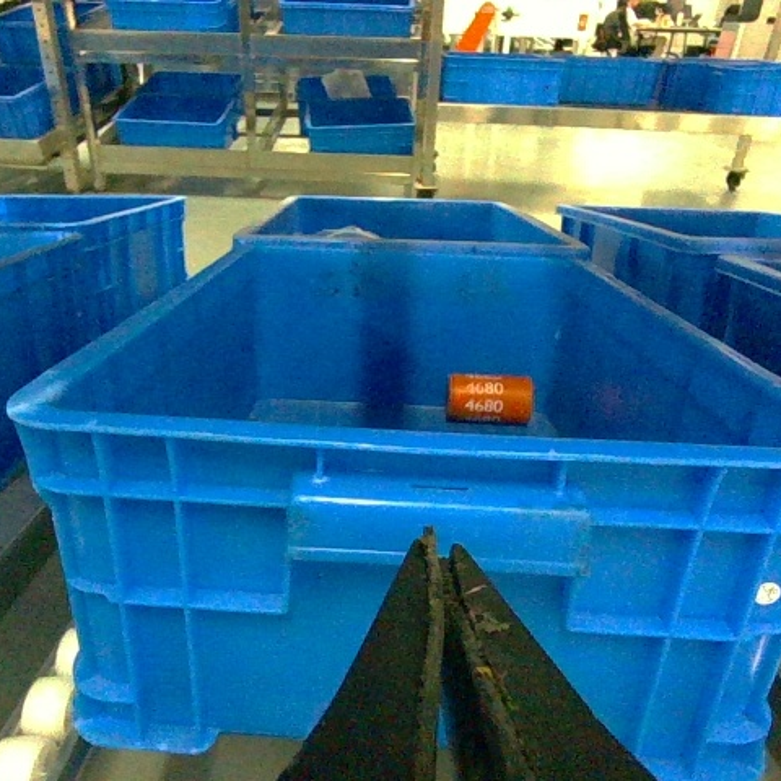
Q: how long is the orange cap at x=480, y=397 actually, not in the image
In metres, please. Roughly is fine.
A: roughly 0.08 m
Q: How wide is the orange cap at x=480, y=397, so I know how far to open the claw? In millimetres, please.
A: roughly 43 mm
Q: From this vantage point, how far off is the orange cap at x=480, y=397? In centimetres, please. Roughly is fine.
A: roughly 61 cm
